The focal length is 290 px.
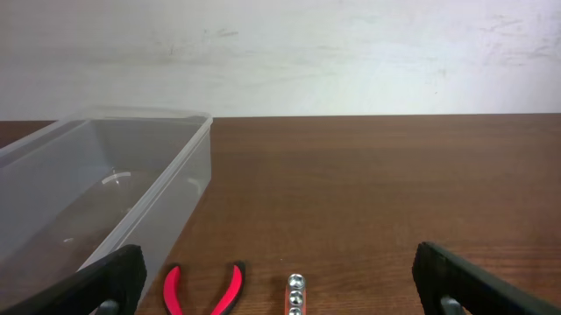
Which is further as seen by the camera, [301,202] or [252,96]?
[252,96]

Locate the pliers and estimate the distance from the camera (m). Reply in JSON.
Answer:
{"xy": [233, 287], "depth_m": 0.259}

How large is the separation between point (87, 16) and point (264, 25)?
321mm

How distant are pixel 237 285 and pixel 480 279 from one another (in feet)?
0.76

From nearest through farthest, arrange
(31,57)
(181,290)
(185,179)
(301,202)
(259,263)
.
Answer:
(181,290) < (259,263) < (185,179) < (301,202) < (31,57)

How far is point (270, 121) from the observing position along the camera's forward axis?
609 millimetres

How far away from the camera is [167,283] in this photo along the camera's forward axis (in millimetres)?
259

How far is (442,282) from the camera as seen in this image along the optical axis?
3.13 inches

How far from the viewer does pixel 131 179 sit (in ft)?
1.37

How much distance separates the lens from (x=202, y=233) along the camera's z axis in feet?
1.09

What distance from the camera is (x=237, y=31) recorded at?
0.54 metres

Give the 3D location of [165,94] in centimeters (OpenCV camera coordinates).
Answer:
(-24.1, -13.2, 59.0)

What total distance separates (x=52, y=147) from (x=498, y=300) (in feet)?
1.42

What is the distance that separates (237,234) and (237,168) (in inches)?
5.63

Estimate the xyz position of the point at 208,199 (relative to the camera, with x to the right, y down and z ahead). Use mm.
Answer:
(-99, 55, 384)

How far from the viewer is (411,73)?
603 millimetres

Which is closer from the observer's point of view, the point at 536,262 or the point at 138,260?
the point at 138,260

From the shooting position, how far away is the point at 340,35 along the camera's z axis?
1.824 feet
